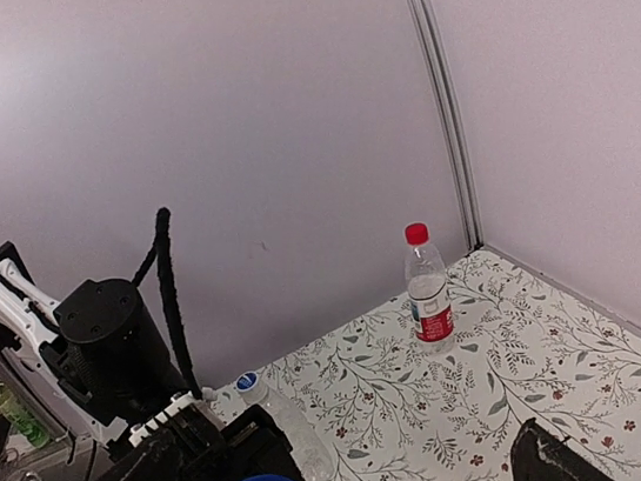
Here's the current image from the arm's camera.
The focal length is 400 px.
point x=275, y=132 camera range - 67 cm
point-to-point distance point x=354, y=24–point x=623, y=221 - 56 cm
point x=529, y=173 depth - 63 cm
